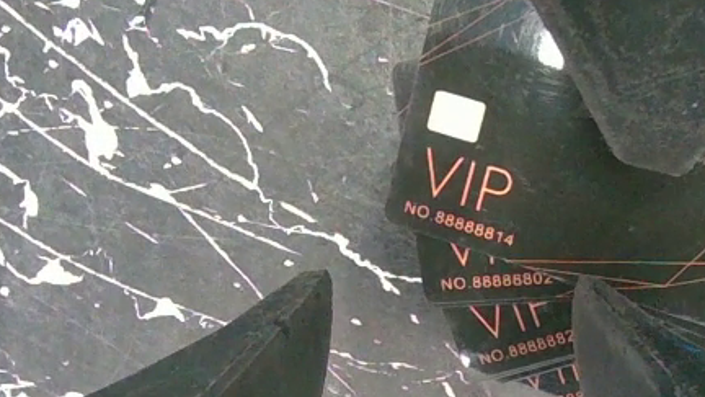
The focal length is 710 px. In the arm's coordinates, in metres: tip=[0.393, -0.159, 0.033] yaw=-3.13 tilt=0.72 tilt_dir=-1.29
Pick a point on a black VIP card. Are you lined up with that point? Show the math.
Black VIP card: at (516, 188)
Spot straight below the gripper: (459, 276)
Gap right in the image ≈ 0.013 m
Gap up in the image ≈ 0.021 m
Image right, in the arm's axes = (cos(yaw), sin(yaw)) = (cos(-3.13), sin(-3.13)) = (-1.000, -0.012)
Image up, in the arm's axes = (-sin(yaw), cos(yaw)) = (0.012, -1.000)
Move = gap right × image right + gap up × image up = 0.013 × (-1.000, -0.012) + 0.021 × (0.012, -1.000) = (-0.013, -0.021) m
New position = tip + move = (0.393, -0.159) + (-0.013, -0.021) = (0.380, -0.180) m
Distance to move = √((-0.013)² + (-0.021)²) = 0.025 m
Lined up (within 0.02 m)? 0.025 ≥ 0.02, so no
